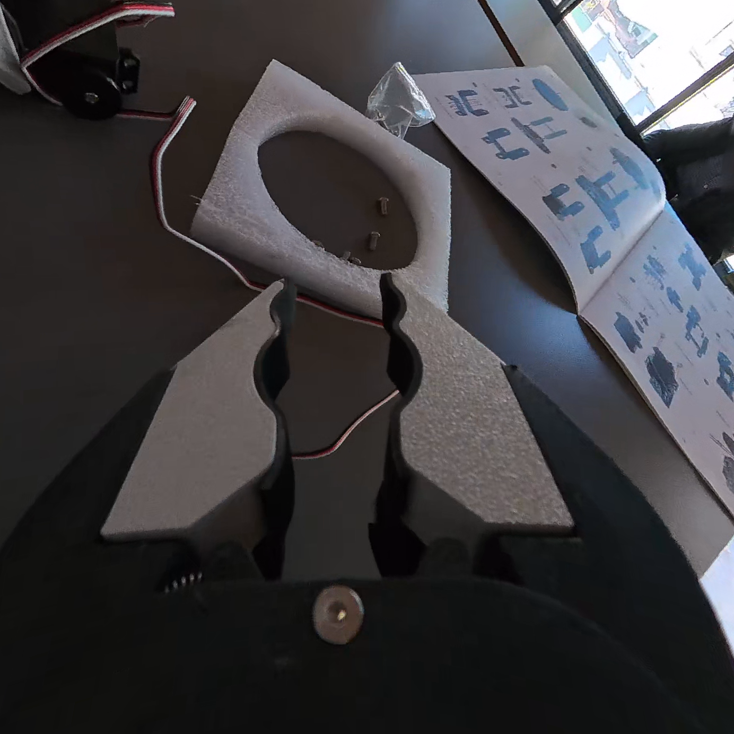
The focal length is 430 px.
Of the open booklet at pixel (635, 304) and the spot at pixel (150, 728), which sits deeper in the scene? the open booklet at pixel (635, 304)
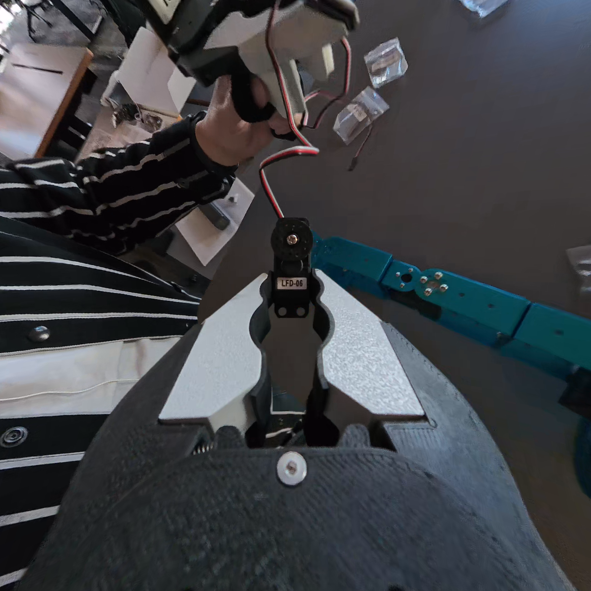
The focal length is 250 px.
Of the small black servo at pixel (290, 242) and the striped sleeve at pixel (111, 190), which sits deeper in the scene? the striped sleeve
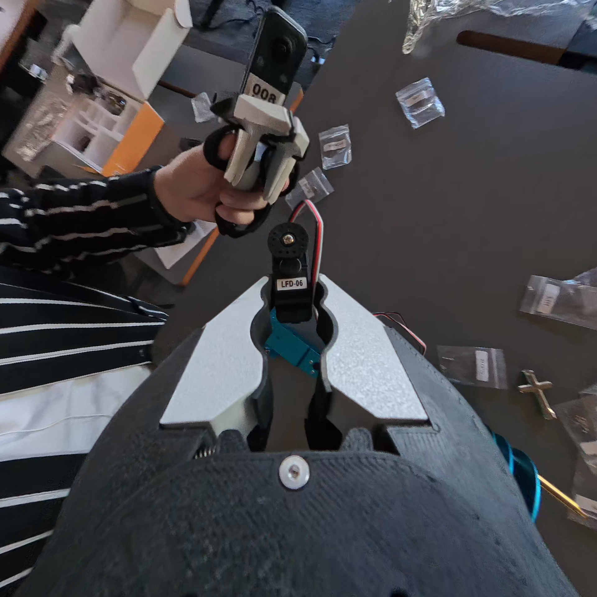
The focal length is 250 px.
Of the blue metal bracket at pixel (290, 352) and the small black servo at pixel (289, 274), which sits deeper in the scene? the blue metal bracket
